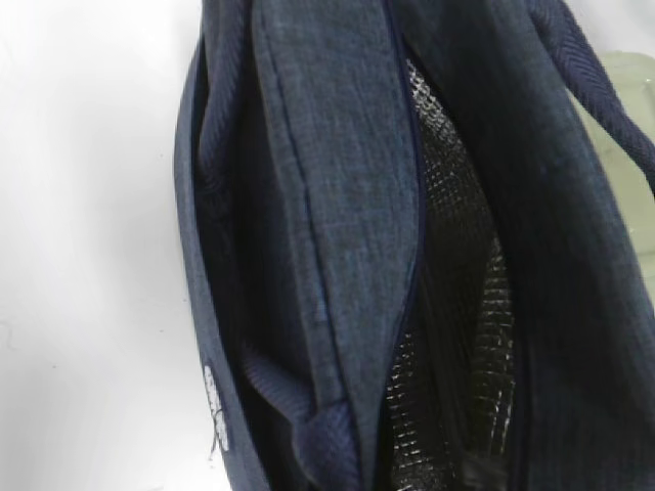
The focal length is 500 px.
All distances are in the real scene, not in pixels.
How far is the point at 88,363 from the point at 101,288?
1.81 inches

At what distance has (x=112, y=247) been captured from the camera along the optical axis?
32.2 cm

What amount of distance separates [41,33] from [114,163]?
0.102 m

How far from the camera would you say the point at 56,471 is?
0.995 ft

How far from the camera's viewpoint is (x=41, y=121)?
12.93 inches

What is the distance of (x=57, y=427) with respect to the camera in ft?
1.005

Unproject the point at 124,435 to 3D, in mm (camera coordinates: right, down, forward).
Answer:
(-124, 126, 309)

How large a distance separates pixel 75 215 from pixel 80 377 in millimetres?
101

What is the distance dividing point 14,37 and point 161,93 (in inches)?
4.07

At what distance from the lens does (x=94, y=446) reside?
30.7cm

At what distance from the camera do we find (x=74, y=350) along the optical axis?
0.313 meters

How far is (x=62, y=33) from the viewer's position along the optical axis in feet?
1.109

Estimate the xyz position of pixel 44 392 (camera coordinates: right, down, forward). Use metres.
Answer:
(-0.172, 0.099, 0.308)

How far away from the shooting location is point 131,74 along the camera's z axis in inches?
13.26

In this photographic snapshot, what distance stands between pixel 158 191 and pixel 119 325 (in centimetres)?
8.8

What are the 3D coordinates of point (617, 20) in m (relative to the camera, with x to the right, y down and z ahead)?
(0.209, -0.150, 0.367)

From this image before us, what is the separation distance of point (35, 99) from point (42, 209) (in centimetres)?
7.3

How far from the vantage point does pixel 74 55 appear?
0.336m
